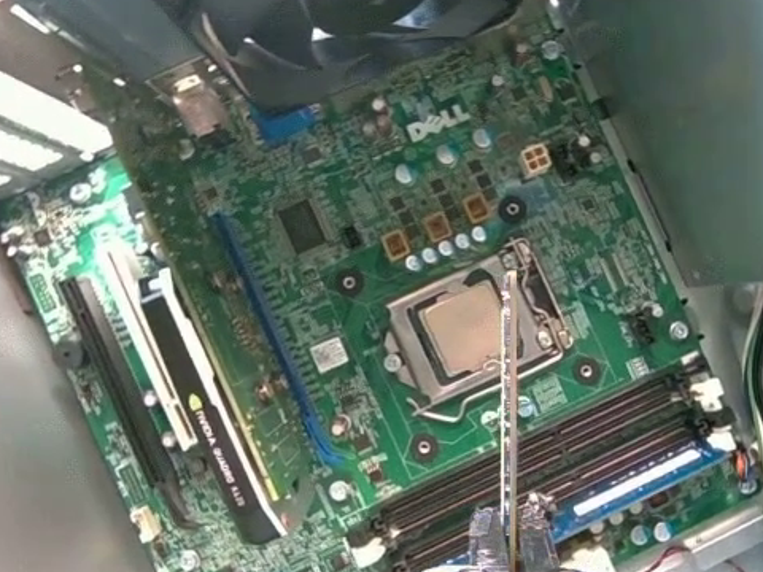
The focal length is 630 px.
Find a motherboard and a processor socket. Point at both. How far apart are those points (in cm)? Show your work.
Motherboard: pixel (269, 309), depth ≈ 25.8 cm
Processor socket: pixel (445, 324), depth ≈ 25.8 cm
Offset across the image ≈ 7.3 cm
Depth offset = 25.8 - 25.8 = 0.0 cm
Straight-line distance = √(offset across the image² + depth offset²) = √(7.3² + 0.0²) = 7.3 cm
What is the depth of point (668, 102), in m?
0.22
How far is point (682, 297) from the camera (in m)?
0.28
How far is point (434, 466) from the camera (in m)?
0.26
